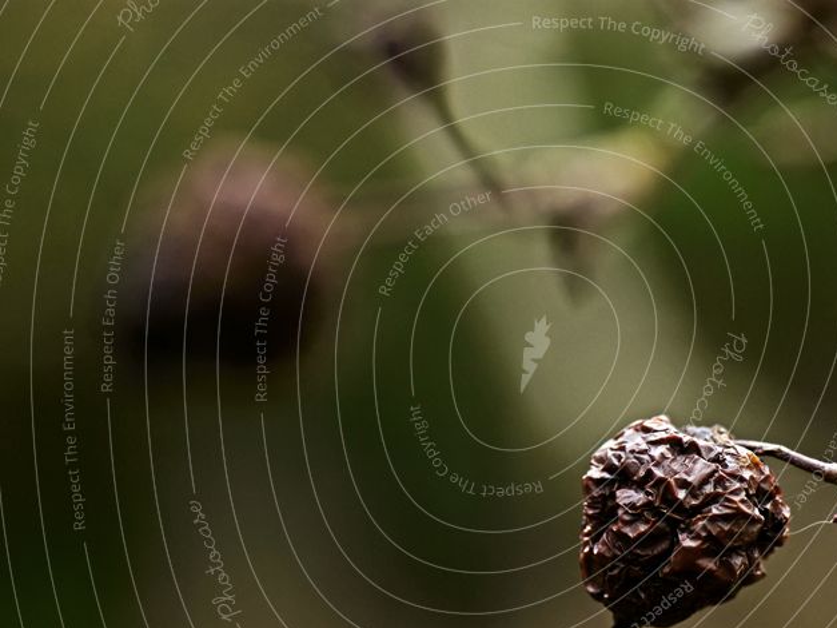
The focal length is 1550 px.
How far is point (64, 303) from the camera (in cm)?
26.1
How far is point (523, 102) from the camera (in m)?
0.26
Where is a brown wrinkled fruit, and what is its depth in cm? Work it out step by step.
Location: (676, 523)
Edges: (588, 589), (758, 458)
Apparent size = √((758 − 588)² + (589 − 458)²) = 215 px
Physical size ≈ 3.1 cm
Depth = focal length × physical size / apparent size = 1550 × 3.1 / 215 = 22.3 cm
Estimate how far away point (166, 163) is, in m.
0.26
